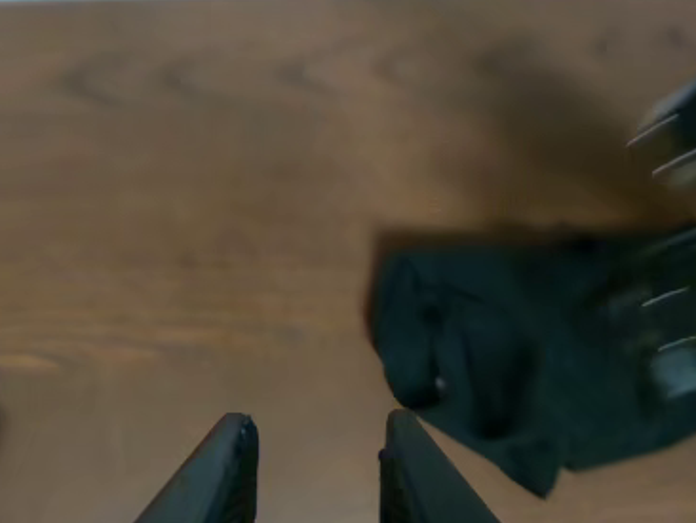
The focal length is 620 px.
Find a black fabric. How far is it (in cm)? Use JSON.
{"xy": [512, 371], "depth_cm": 48.5}
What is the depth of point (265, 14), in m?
0.61
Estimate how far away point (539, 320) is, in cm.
50.5
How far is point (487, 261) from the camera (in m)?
0.53
